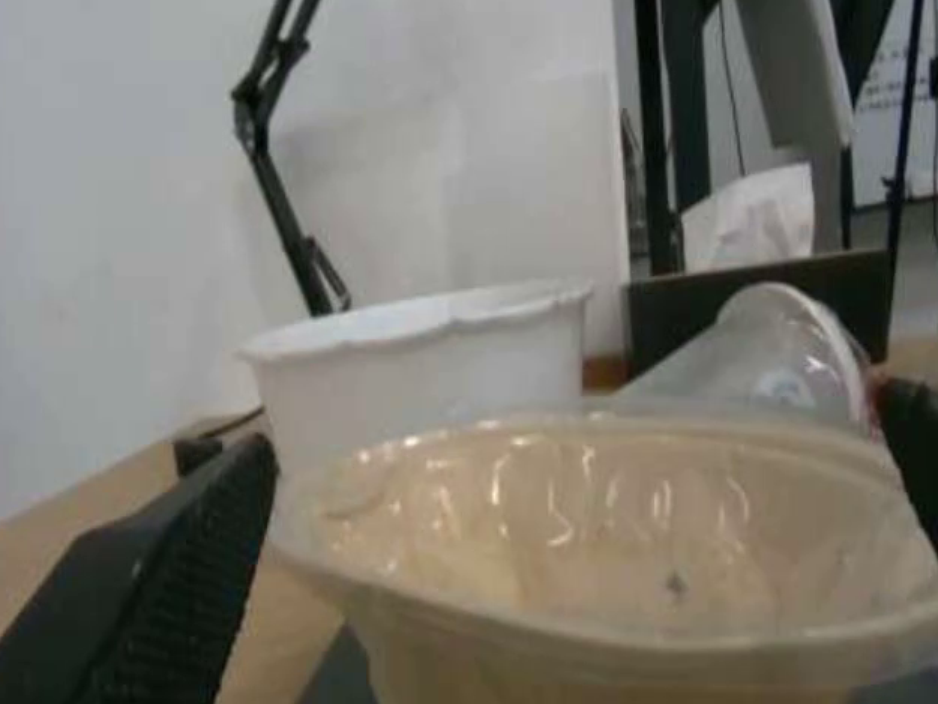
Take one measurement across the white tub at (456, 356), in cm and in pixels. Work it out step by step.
Real span: about 18.4 cm
Edges: (264, 406), (584, 324)
Apparent span = sqrt((584 - 264)^2 + (406 - 324)^2) = 330 px
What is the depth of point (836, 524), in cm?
20.0
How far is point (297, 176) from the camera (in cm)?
77.8
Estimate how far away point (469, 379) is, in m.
0.377
